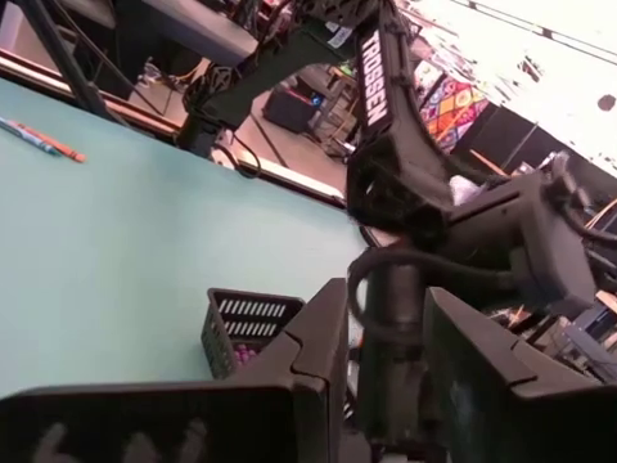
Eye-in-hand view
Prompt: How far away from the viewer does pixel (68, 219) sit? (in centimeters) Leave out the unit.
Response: 44.5

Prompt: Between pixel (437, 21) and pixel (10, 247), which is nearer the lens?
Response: pixel (10, 247)

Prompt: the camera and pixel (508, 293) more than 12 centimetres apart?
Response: Yes.

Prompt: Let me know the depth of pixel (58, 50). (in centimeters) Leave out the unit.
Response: 53.6

